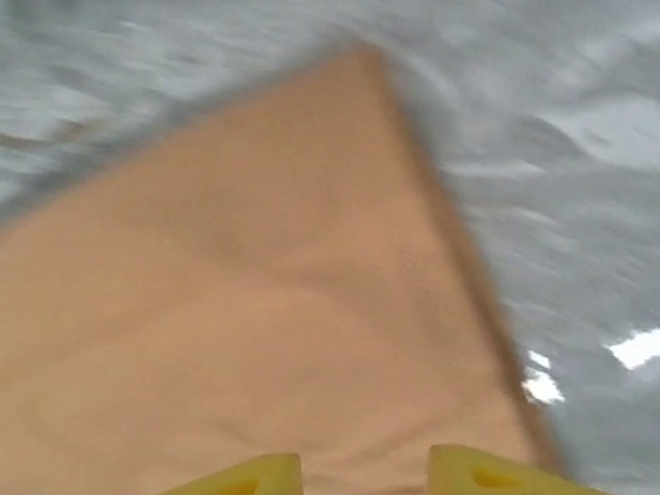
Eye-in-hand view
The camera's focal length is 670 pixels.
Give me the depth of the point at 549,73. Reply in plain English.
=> Close to 0.176 metres.
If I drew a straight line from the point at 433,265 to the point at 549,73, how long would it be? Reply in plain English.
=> About 0.061 metres apart.
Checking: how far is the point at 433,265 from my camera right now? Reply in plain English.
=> It's about 0.190 metres away.
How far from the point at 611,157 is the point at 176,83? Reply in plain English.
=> I get 0.121 metres.
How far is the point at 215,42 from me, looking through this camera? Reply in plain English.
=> Its depth is about 0.183 metres.
